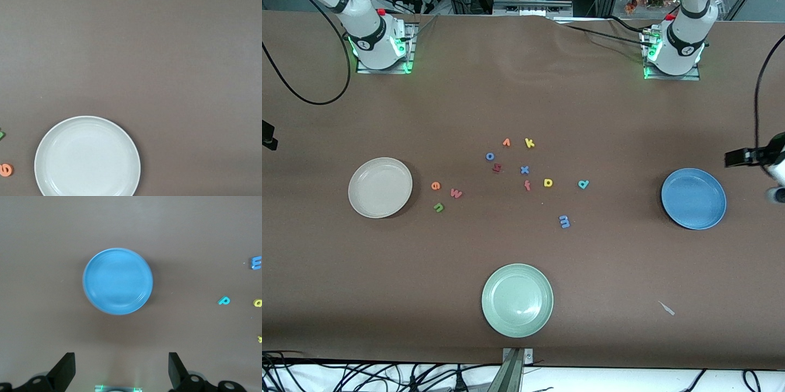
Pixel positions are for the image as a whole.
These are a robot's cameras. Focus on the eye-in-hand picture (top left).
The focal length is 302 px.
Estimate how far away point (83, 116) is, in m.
0.55
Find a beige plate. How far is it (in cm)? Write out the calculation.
Location: (87, 167)
Endpoints: (34, 167), (141, 167)
Size in pixels = 141 - 34 = 107 px
Actual size ≈ 20.1 cm
Distance = focal length · actual size / size in pixels = 302 · 20.1 / 107 = 56.7 cm
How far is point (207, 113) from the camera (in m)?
0.57
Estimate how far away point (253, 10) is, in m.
0.54
